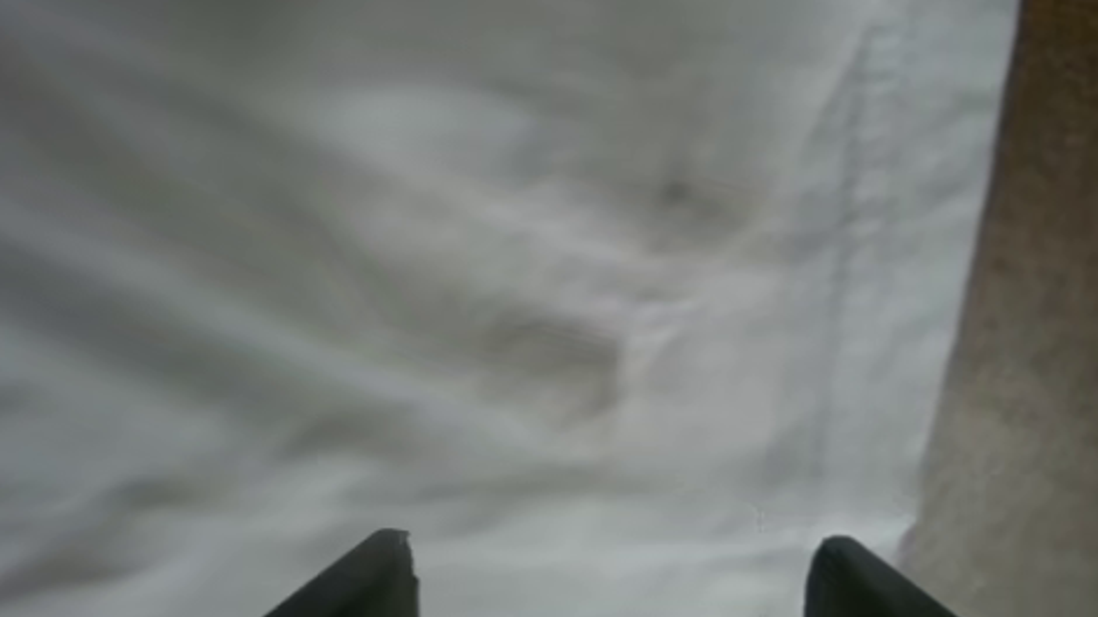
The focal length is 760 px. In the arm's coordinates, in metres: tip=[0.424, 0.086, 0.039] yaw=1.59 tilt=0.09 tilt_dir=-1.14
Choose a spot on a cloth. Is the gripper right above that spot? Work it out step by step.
Cloth: pixel (426, 190)
Spot straight below the gripper: (632, 372)
Offset right in the image ≈ -0.034 m
Offset up in the image ≈ 0.034 m
Image right, in the arm's axes = (cos(yaw), sin(yaw)) = (cos(1.59), sin(1.59)) = (-0.019, 1.000)
Image up, in the arm's axes = (-sin(yaw), cos(yaw)) = (-1.000, -0.019)
Move = offset right · image right + offset up · image up = -0.034 · (-0.019, 1.000) + 0.034 · (-1.000, -0.019) = (-0.033, -0.035) m
Goal = tip + move = (0.424, 0.086) + (-0.033, -0.035) = (0.391, 0.051) m
Distance to move = √((-0.033)² + (-0.035)²) = 0.048 m
Lined up (within 0.02 m)? 0.048 ≥ 0.02, so no
